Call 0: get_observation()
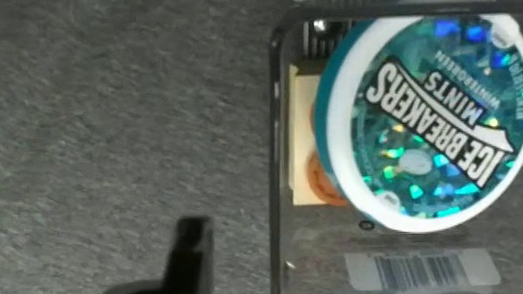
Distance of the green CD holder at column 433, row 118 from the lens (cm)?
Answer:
19.6 cm
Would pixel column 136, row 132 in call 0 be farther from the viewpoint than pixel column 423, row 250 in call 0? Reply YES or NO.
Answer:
YES
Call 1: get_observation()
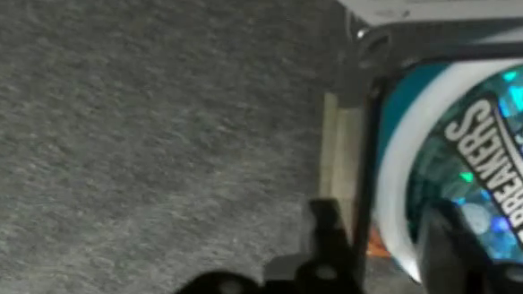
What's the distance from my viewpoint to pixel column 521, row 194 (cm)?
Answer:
16.7 cm
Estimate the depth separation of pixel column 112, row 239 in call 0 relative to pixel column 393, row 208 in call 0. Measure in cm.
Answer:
7.6 cm
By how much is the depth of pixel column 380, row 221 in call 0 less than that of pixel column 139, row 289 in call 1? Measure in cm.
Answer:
4.5 cm
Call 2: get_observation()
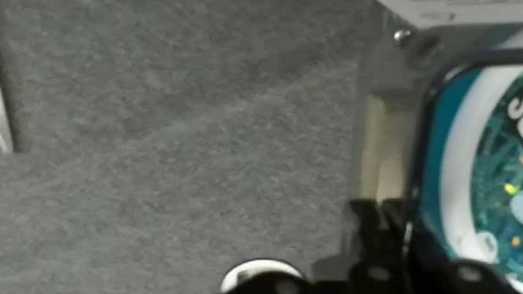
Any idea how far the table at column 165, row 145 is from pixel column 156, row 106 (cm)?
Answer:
2.5 cm
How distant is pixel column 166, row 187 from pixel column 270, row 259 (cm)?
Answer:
8.2 cm
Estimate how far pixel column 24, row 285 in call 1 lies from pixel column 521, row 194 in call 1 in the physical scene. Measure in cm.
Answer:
18.1 cm
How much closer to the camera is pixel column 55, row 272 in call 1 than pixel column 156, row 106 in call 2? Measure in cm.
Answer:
10.6 cm
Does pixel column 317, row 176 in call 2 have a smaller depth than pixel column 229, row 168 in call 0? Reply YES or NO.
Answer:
NO
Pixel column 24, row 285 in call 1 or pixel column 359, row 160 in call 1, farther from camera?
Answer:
pixel column 24, row 285 in call 1
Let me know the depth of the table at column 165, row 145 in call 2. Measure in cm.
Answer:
36.5 cm
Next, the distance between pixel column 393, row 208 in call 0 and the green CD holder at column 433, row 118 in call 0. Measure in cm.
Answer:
3.1 cm
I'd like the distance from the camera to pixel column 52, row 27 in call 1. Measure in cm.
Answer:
20.2 cm
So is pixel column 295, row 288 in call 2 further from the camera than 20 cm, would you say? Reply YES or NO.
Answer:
NO
